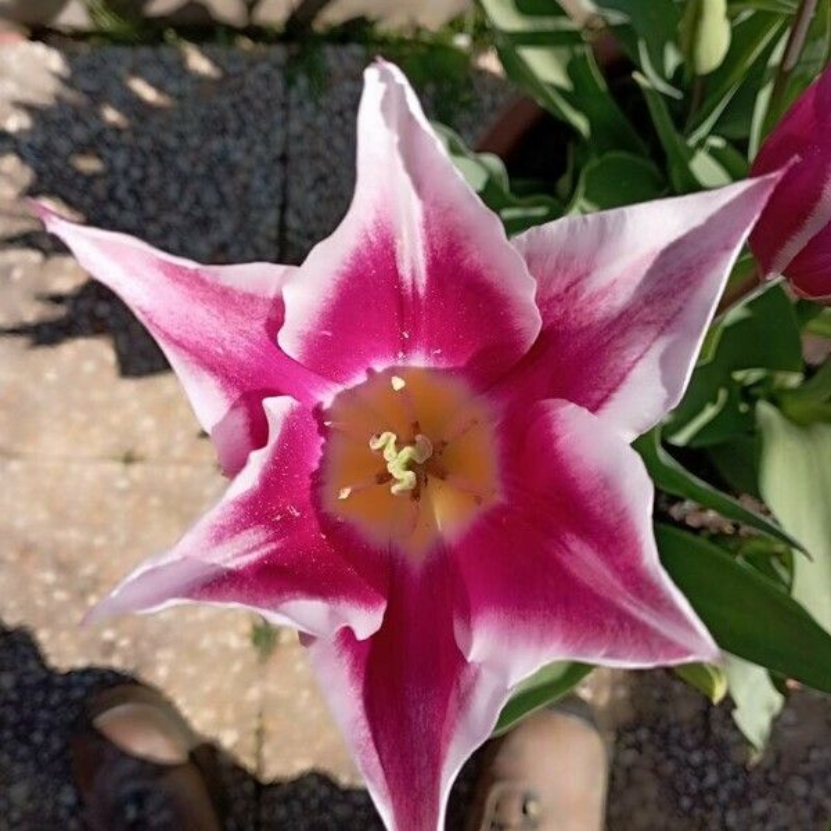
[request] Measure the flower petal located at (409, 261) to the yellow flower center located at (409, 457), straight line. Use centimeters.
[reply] 4.7 centimetres
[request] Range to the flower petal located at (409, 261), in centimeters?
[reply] 29.9 centimetres
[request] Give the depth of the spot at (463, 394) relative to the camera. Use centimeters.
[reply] 32.9 centimetres
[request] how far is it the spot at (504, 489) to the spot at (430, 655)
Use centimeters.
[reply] 3.3 centimetres
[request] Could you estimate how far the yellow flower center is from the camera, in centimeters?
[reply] 33.2 centimetres
